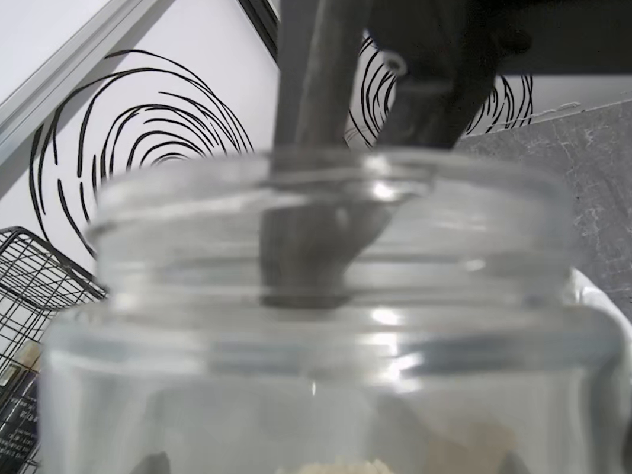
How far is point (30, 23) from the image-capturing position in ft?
1.35

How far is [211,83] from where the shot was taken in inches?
23.33

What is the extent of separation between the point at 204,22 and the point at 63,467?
0.62 meters

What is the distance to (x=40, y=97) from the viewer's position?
38.9cm

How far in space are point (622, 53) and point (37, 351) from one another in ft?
1.00

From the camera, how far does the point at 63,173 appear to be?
1.397 feet

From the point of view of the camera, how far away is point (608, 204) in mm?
465

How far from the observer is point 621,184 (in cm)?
47.1

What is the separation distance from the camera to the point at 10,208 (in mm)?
386

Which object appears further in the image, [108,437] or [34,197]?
[34,197]

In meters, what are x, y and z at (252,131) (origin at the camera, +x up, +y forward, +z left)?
(0.157, 0.651, 0.100)

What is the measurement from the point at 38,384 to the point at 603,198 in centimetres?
58.2

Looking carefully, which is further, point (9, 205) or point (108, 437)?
point (9, 205)

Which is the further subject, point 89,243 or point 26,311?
point 89,243

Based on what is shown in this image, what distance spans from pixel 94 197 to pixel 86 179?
0.02 m

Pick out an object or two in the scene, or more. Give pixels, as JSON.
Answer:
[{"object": "jar", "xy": [321, 376]}]

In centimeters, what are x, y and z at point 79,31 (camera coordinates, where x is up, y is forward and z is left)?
(19.2, 41.8, 23.6)

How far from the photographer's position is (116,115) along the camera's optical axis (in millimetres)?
477
